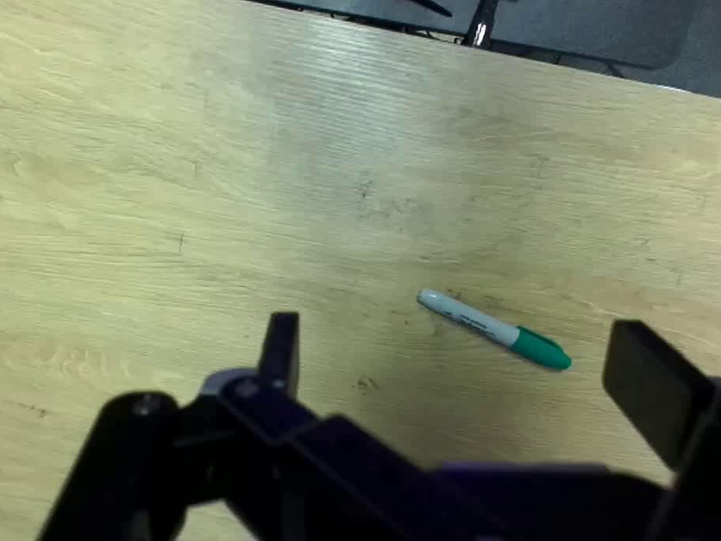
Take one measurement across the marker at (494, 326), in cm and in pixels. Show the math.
Actual size ≈ 14.1 cm
Opposite edges: (421, 290), (569, 364)
Size in pixels = √((569 − 421)² + (364 − 290)²) = 165 px
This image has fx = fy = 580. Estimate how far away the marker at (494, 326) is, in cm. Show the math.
Depth = focal length × actual size ÷ size in pixels = 580 × 14.1 ÷ 165 = 49.6 cm
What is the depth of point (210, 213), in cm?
49.1
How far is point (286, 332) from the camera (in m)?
0.14
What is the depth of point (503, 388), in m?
0.51
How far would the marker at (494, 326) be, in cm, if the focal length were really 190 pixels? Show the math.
Depth = focal length × actual size ÷ size in pixels = 190 × 14.1 ÷ 165 = 16.2 cm
